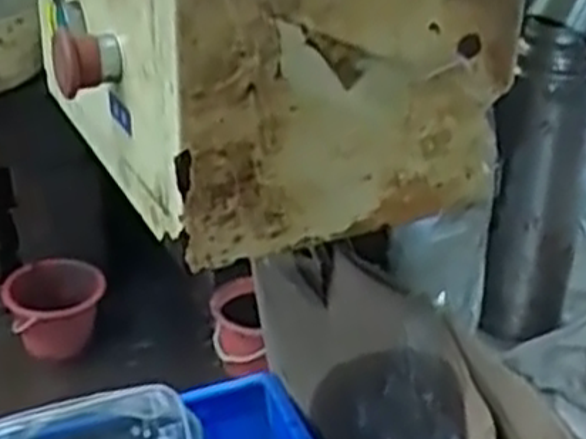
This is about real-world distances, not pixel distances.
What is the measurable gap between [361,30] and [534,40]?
7.27 inches

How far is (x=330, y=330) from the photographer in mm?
712

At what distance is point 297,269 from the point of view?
27.52 inches

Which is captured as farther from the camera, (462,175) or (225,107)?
(462,175)

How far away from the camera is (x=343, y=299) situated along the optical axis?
694 millimetres

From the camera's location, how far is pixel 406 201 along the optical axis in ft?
1.766

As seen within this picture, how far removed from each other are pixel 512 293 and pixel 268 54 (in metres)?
0.303

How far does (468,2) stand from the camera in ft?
1.631

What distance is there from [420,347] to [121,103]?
25.5 centimetres

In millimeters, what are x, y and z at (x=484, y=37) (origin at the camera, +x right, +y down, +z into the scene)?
(103, -98, 511)

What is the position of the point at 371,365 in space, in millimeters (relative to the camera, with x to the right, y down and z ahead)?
(56, 104, 686)

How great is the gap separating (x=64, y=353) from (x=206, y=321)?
1.052 ft

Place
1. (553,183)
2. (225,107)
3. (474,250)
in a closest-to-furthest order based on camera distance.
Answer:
(225,107), (474,250), (553,183)

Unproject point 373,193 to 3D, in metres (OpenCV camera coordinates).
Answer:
(0.044, -0.014, 0.525)

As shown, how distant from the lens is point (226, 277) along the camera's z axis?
80.97 inches

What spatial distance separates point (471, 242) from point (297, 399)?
0.847 feet

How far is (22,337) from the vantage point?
207.8 cm

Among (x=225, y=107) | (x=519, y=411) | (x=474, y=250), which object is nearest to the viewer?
(x=225, y=107)

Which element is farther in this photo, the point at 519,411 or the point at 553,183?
the point at 553,183

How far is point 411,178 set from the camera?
0.534 meters

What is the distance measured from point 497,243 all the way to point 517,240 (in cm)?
1.7

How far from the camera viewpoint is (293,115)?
0.474 m
